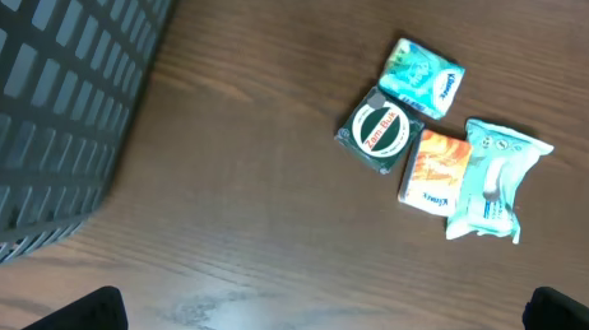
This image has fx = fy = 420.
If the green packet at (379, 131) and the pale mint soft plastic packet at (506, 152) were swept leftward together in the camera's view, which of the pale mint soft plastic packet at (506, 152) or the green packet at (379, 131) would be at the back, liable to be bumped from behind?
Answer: the pale mint soft plastic packet
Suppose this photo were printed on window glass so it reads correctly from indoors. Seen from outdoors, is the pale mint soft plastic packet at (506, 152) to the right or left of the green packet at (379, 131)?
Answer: left
